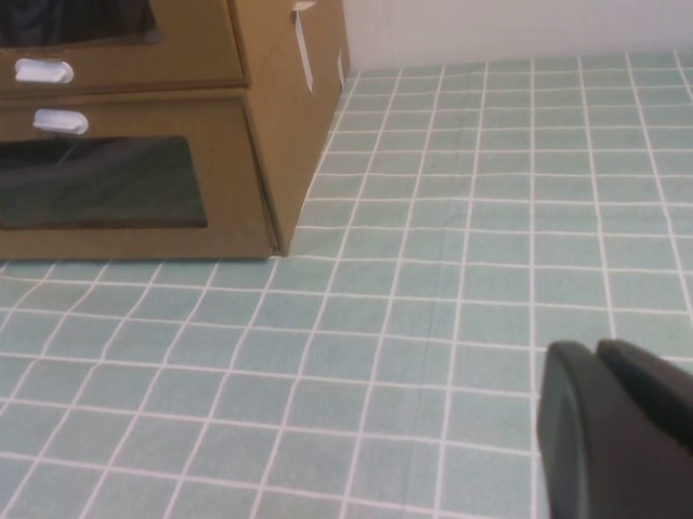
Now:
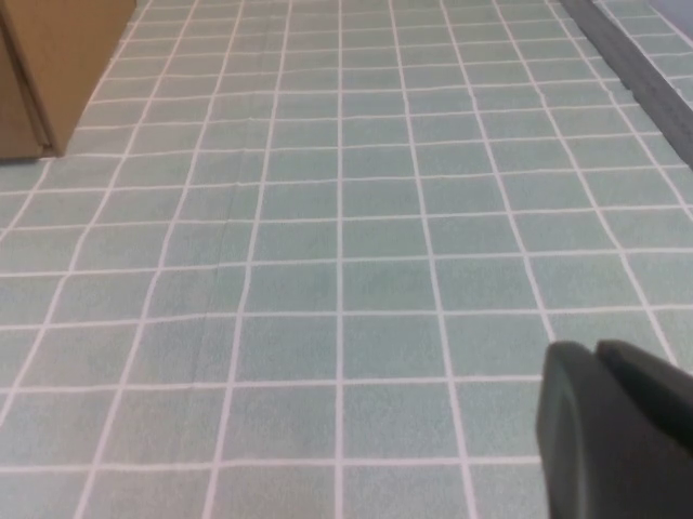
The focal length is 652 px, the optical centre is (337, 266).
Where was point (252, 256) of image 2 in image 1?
[452, 380]
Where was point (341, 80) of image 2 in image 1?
[533, 188]
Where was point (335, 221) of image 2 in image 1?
[527, 350]
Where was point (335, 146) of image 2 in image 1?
[527, 265]
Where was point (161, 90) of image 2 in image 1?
[367, 190]
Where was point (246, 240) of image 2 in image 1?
[445, 362]
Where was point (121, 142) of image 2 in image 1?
[334, 245]
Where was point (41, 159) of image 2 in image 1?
[270, 257]
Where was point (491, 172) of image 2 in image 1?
[685, 310]
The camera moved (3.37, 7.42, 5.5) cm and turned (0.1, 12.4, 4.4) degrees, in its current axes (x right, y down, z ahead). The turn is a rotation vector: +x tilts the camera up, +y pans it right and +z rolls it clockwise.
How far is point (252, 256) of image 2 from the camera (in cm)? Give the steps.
Same point in image 1: (452, 380)
Lens distortion: small
Corrected for the turn = (452, 380) rotated by (-0.1, -12.4, -4.4) degrees = (318, 376)
Shift in y = 376 - 256 = 120 px
Pixels from centre = 376 - 266 = 110 px
Depth = (focal length * move down - pixels from centre * move ahead) / shift = (652 * 7.42 - 110 * 5.5) / 120 = (4837.84 - 605) / 120 = 4232.84 / 120 = 35.3 cm
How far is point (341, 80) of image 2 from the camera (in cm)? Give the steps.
Same point in image 1: (533, 188)
Lens distortion: small
Corrected for the turn = (533, 188) rotated by (-0.1, -12.4, -4.4) degrees = (380, 183)
Shift in y = 183 - 80 = 103 px
Pixels from centre = 183 - 266 = -83 px
Depth = (focal length * move down - pixels from centre * move ahead) / shift = (652 * 7.42 - (-83) * 5.5) / 103 = (4837.84 - (-456.5)) / 103 = 5294.34 / 103 = 51.4 cm
